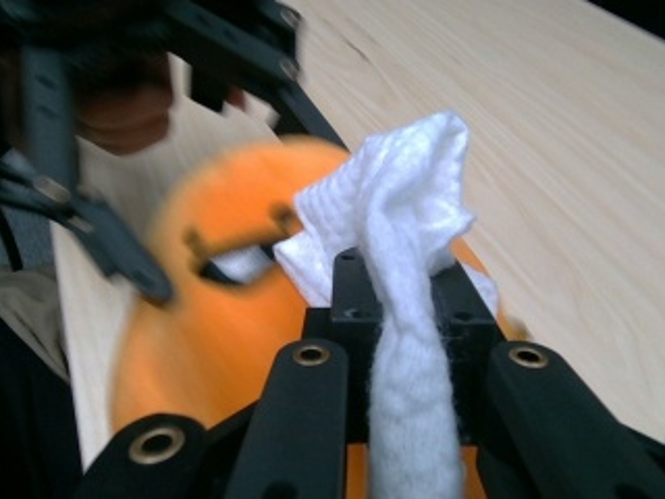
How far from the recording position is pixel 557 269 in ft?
0.83

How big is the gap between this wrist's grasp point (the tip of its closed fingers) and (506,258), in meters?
0.17

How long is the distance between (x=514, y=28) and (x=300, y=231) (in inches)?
18.56

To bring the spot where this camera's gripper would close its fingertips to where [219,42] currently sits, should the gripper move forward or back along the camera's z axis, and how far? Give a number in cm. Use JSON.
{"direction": "forward", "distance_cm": 4.3}

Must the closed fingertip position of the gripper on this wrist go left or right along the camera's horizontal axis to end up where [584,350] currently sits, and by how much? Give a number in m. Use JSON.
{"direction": "right", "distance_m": 0.113}

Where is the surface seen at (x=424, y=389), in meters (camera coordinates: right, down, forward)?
(0.015, 0.022, 0.071)

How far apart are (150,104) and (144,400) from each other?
0.420ft

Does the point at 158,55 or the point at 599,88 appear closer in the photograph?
the point at 158,55

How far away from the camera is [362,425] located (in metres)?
0.08

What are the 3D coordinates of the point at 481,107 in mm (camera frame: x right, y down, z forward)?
(121, -116, 363)

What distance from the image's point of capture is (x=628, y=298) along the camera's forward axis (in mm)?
241

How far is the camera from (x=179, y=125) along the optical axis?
32.1 centimetres

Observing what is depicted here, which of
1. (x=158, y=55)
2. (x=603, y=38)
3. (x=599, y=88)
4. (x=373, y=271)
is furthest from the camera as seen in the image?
(x=603, y=38)

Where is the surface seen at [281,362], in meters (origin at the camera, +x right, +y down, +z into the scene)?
(-0.007, 0.017, 0.067)

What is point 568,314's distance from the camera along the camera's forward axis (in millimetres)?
232

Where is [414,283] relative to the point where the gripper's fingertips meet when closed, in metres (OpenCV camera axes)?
(0.003, 0.000, -0.029)

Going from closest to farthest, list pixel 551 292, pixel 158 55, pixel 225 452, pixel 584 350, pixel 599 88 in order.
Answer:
1. pixel 225 452
2. pixel 158 55
3. pixel 584 350
4. pixel 551 292
5. pixel 599 88

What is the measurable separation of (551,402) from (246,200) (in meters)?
0.09

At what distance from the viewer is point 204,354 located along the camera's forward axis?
9.7 cm

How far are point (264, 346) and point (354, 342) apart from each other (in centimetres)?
2.7

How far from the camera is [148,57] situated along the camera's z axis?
17.0cm

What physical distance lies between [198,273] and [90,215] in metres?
0.05

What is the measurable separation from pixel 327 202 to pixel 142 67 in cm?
11.3

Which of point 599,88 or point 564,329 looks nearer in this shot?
point 564,329

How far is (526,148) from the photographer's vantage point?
1.076ft

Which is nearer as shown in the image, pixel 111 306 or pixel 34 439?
pixel 111 306

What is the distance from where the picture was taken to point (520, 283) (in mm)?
244
